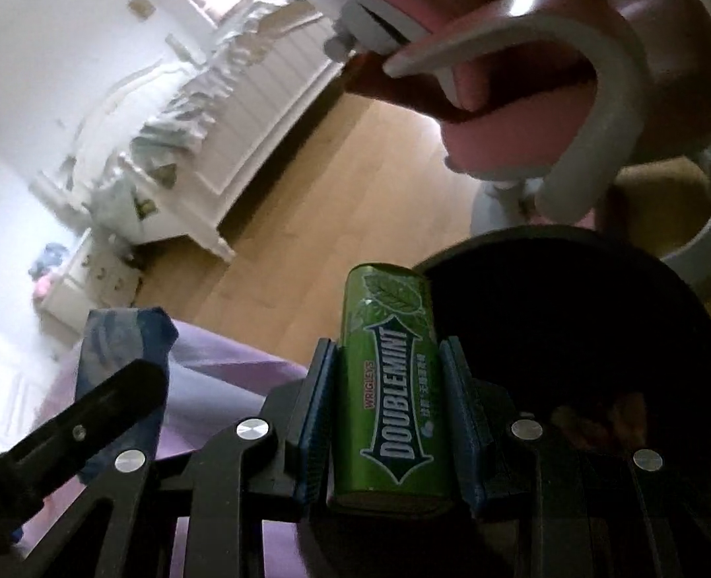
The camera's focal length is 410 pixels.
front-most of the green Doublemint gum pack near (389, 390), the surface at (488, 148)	The green Doublemint gum pack near (389, 390).
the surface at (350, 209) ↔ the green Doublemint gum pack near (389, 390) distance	1.34 m.
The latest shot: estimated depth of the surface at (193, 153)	1.63 m.
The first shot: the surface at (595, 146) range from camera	0.29 m.
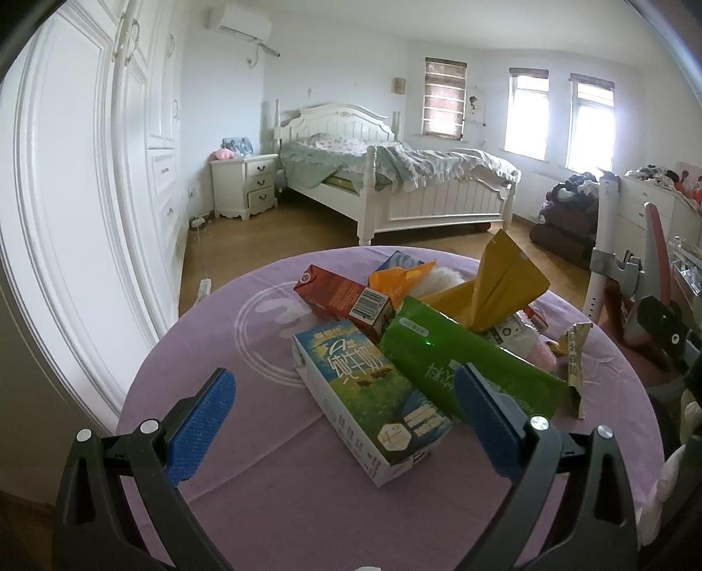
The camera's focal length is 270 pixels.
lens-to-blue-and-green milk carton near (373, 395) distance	0.15 m.
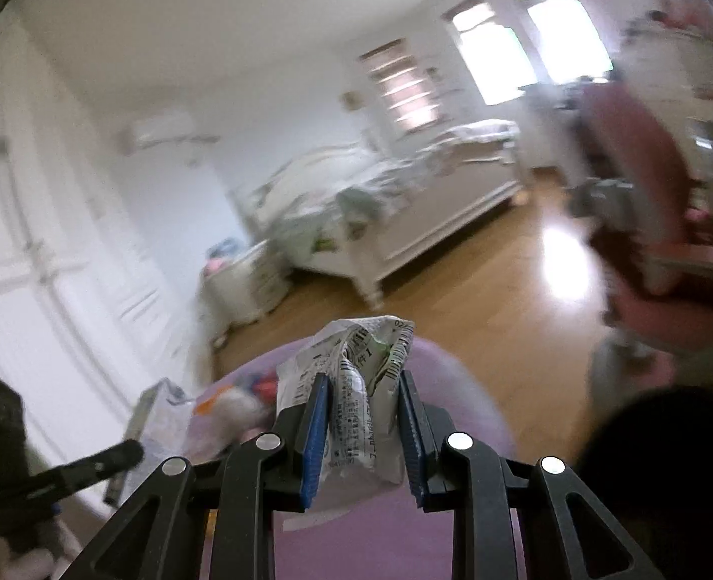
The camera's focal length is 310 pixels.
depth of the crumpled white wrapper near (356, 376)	0.11 m.
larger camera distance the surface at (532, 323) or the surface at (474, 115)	The surface at (474, 115).
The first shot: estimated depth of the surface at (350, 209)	1.41 m.
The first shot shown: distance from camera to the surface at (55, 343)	2.30 m.
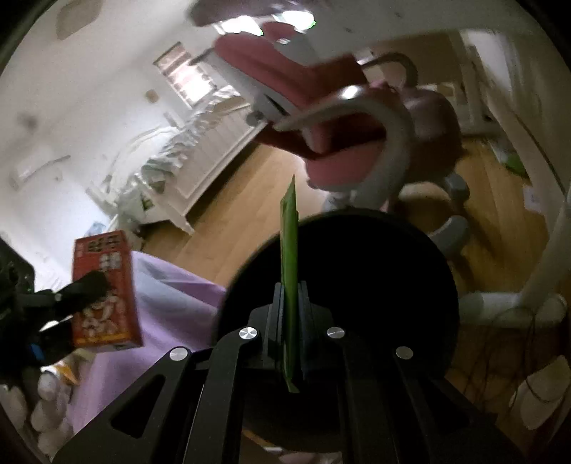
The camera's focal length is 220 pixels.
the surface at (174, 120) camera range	3.33 m.
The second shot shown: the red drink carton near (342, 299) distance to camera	0.23 m.
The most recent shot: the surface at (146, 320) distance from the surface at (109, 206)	3.54 m.
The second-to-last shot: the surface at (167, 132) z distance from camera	2.48 m.
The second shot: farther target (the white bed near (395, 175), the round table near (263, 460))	The white bed.
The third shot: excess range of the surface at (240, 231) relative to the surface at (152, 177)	0.90 m.
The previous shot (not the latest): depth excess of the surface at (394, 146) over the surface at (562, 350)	3.06 m.
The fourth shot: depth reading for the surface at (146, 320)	0.22 m.
